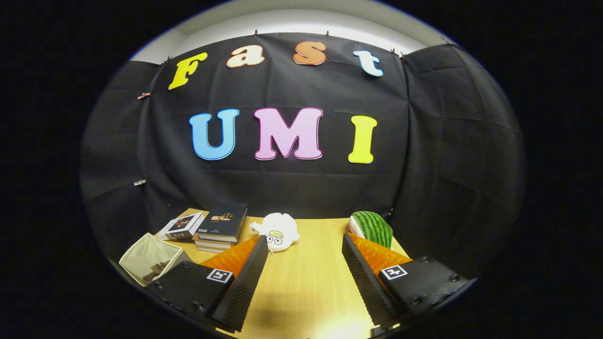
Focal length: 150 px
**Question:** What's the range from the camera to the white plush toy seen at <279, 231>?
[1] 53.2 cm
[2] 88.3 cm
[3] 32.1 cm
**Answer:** [1] 53.2 cm

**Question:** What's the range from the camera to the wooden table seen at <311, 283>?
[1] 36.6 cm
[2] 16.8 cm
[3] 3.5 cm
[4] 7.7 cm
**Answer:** [1] 36.6 cm

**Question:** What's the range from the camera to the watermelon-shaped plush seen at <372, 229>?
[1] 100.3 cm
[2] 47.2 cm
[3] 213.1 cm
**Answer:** [2] 47.2 cm

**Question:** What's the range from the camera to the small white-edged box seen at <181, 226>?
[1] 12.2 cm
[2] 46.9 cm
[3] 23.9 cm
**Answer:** [2] 46.9 cm

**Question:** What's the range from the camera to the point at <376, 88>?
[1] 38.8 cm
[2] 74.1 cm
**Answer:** [2] 74.1 cm

